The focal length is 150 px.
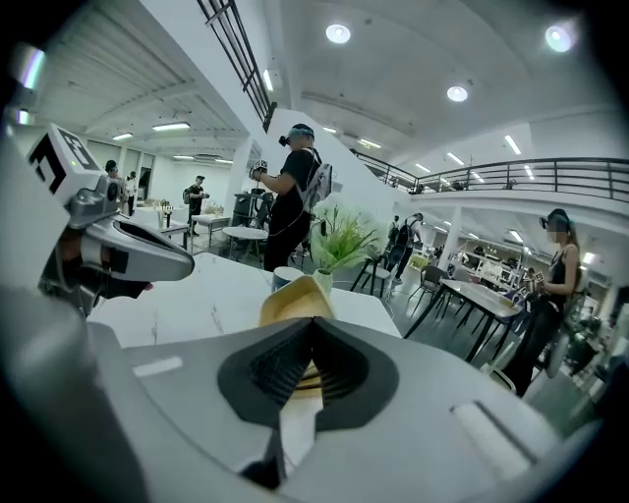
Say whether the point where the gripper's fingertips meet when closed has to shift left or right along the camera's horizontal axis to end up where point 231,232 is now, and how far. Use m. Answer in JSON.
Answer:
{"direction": "left", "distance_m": 0.772}

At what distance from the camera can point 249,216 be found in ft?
8.011

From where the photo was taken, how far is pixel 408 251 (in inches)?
109.79

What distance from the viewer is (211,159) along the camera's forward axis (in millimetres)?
3716

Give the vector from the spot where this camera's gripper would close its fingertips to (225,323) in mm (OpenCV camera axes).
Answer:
(-174, 105, 148)

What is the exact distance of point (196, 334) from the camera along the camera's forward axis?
0.203 m

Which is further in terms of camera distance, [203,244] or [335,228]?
[203,244]

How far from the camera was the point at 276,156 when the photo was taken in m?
3.426

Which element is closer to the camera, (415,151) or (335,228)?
(335,228)

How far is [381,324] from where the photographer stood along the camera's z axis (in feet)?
1.207

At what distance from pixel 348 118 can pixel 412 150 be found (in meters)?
2.519

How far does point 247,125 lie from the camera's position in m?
2.386

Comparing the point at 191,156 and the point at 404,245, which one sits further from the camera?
the point at 191,156

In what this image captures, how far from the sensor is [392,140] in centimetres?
420.1

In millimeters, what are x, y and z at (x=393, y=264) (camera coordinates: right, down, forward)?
(1563, 381, 2745)

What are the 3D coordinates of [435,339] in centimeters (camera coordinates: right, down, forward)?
(146.7, 114.1, 132.9)

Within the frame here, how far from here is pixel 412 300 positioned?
2291mm

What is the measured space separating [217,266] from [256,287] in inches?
6.95

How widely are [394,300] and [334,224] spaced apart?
8.076 ft

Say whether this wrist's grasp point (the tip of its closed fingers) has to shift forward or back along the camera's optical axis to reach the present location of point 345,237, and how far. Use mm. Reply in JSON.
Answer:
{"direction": "forward", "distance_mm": 174}

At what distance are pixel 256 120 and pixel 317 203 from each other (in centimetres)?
380.8

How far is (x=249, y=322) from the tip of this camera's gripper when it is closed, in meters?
0.243

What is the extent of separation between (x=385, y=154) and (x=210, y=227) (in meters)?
5.668

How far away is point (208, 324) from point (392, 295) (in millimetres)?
2732

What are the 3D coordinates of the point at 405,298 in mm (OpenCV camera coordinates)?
(1604, 934, 2324)

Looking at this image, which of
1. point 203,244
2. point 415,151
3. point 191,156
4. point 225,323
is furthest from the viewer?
point 415,151

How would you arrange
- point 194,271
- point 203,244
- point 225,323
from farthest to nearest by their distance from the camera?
point 203,244, point 194,271, point 225,323
